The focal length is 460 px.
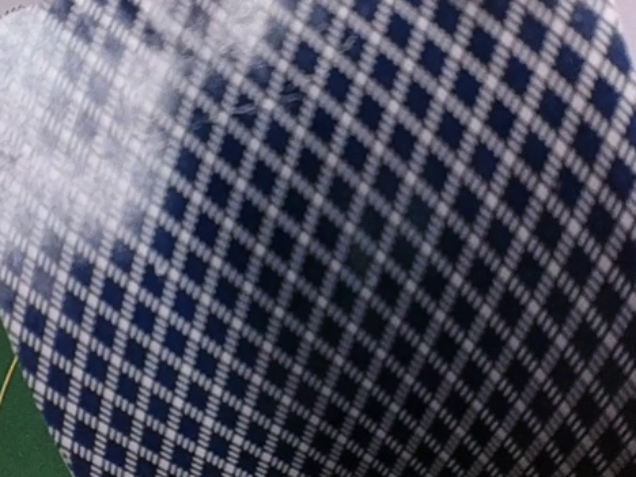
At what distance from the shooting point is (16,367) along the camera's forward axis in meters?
0.197

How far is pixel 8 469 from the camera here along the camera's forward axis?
0.173 m

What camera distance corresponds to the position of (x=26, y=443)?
0.182m

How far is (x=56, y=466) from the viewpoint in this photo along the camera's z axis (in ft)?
0.602
